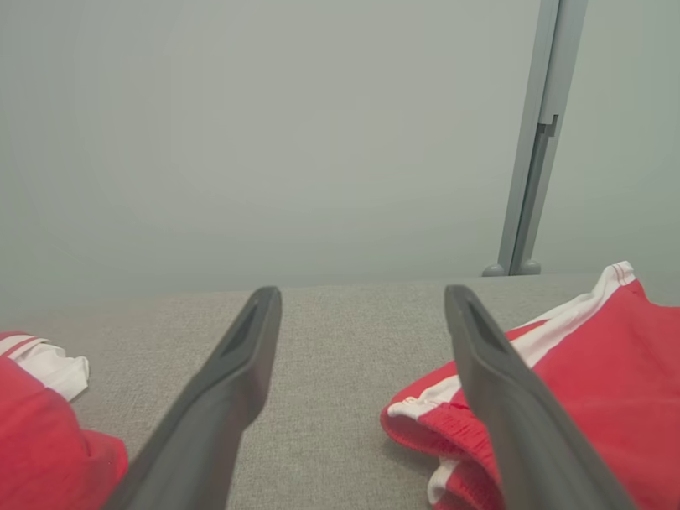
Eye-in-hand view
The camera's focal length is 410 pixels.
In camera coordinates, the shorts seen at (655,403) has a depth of 19.1 cm.
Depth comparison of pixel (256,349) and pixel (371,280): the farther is pixel (371,280).
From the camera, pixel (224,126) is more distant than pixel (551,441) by 54.4 cm.
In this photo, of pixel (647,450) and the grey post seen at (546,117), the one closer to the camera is pixel (647,450).
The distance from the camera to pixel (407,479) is 21.2 cm.
